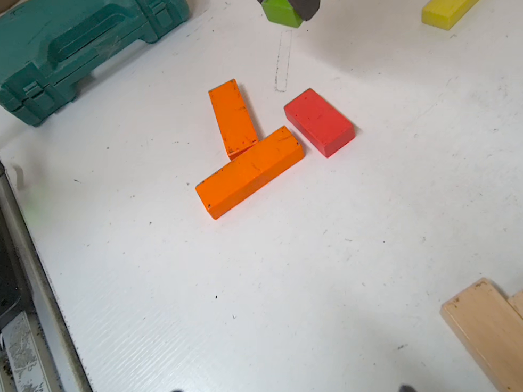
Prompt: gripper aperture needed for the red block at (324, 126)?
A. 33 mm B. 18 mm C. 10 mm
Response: A

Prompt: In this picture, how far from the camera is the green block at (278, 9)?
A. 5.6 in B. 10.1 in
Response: B

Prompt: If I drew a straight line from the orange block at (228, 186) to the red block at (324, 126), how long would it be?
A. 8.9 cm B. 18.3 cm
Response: A

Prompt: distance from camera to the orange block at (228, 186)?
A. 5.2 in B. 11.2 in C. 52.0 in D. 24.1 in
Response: B

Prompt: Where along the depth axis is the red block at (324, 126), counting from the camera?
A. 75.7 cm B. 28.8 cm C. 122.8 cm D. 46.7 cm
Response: B

